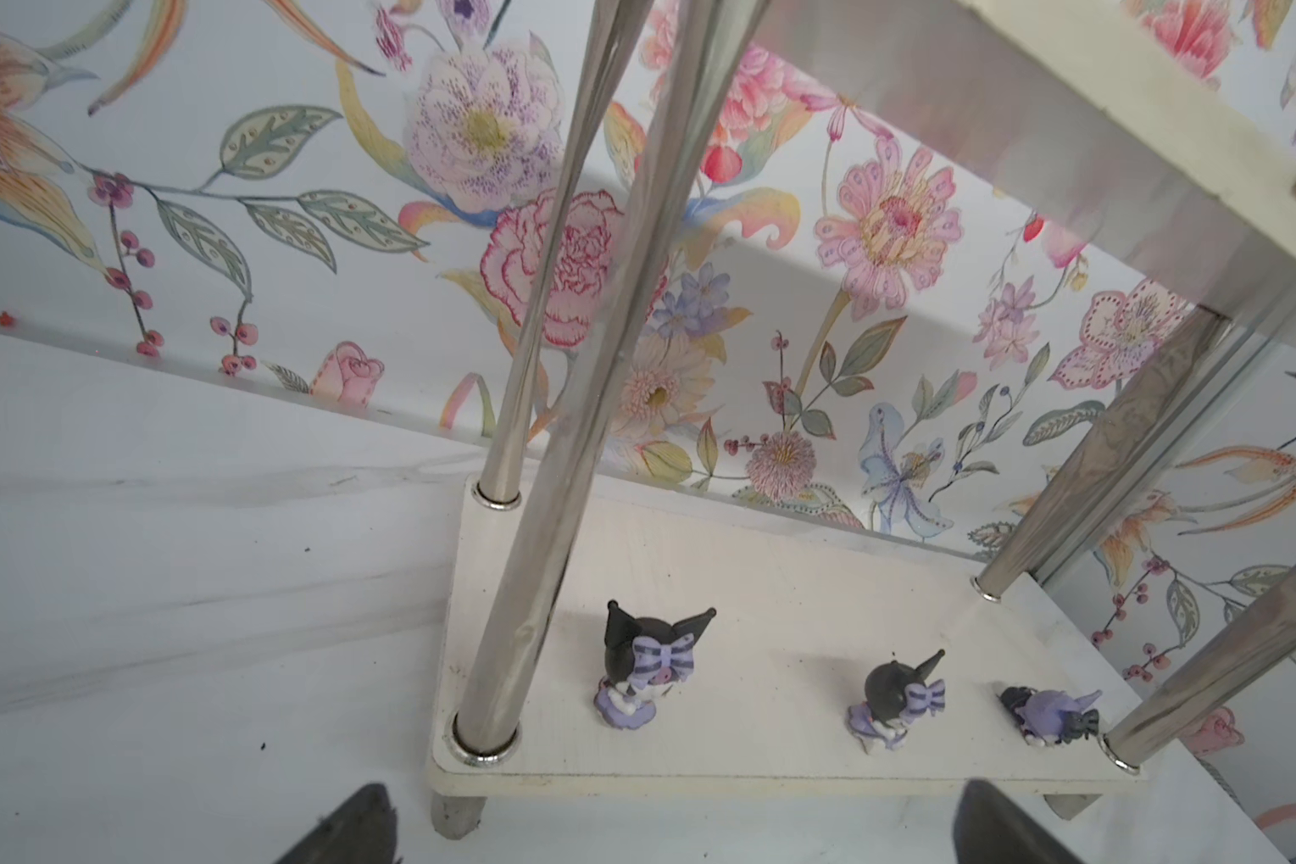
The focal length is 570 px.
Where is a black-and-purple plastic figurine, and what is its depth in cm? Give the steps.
Position in the image: (648, 662)
Opposite edges: (605, 659), (693, 672)
Size in pixels = √((693 − 605)² + (672 − 659)²) = 89 px
Actual size ≈ 3.9 cm
Distance = focal length × actual size ÷ size in pixels = 570 × 3.9 ÷ 89 = 25.0 cm
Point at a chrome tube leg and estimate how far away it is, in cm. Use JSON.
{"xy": [1118, 436], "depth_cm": 46.3}
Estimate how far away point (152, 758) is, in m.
0.249
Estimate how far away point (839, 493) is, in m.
0.720
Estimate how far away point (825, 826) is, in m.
0.358
